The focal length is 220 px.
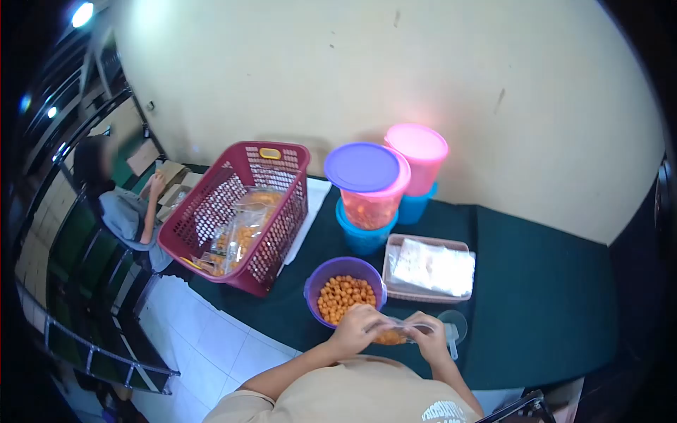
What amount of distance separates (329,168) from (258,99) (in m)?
0.700

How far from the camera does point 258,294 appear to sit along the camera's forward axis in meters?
0.669

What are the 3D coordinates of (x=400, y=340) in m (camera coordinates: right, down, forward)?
(0.141, 0.306, 0.451)

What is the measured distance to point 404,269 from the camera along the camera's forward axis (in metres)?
0.697

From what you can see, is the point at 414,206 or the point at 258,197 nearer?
the point at 414,206

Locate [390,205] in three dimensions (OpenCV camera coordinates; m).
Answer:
(0.143, -0.028, 0.629)

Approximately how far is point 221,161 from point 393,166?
723 mm

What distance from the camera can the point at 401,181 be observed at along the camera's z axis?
1.829ft

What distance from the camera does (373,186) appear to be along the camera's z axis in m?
0.543

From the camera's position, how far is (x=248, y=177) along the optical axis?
0.938 metres

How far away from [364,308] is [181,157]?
1.843 meters

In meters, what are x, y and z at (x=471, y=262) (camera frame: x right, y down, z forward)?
(0.463, 0.172, 0.663)

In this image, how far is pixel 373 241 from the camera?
2.442 ft

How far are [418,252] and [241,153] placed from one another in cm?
83.7

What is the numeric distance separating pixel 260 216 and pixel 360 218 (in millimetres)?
344

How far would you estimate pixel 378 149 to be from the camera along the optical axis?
2.001 feet

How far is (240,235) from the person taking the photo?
69.5cm

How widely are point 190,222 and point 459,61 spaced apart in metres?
1.164

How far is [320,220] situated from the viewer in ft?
3.142
